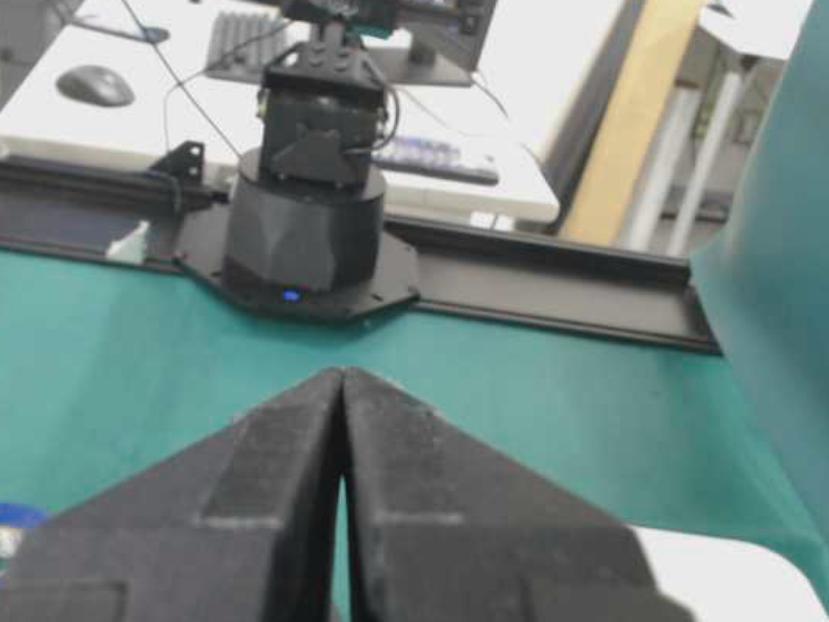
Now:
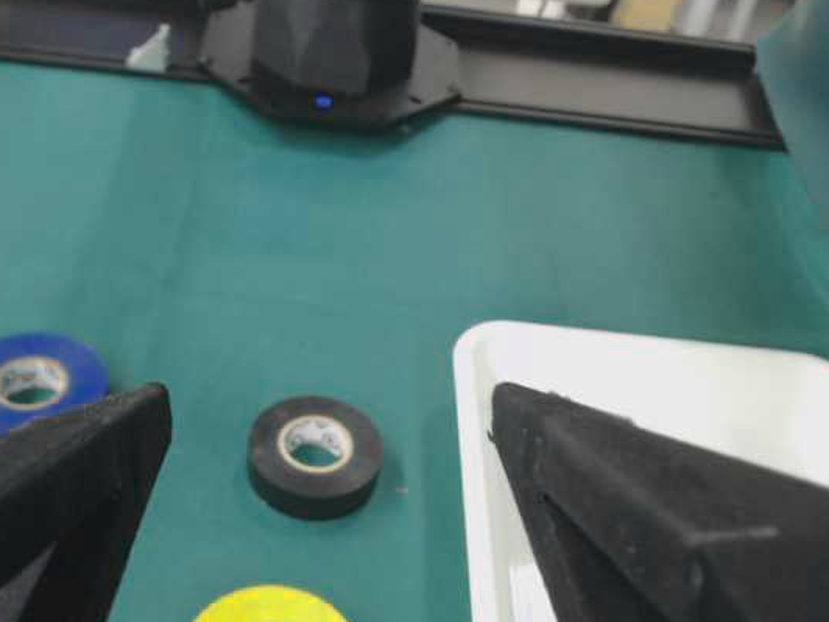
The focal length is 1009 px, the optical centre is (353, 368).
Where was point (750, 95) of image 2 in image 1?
[687, 305]
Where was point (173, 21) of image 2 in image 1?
[152, 219]
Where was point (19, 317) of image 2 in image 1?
out of view
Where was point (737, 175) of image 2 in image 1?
[678, 376]
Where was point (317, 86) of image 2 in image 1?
[285, 282]
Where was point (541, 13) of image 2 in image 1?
[493, 225]
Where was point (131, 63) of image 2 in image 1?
[110, 254]
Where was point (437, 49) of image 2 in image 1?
[398, 253]
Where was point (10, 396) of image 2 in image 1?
out of view
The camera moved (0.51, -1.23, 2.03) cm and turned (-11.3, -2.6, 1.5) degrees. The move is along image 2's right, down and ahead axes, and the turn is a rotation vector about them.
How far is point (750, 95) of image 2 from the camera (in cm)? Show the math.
In image 1: (687, 305)
Lens distortion: small
Without the rotation = (687, 305) rotated by (11.3, 2.6, -1.5) degrees = (747, 87)
Parallax in y = 87 - 95 = -8 px, too small to triangulate
Depth ≈ 86.4 cm
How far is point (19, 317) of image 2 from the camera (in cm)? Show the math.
In image 1: out of view, so can't triangulate
Depth ≈ 54.6 cm
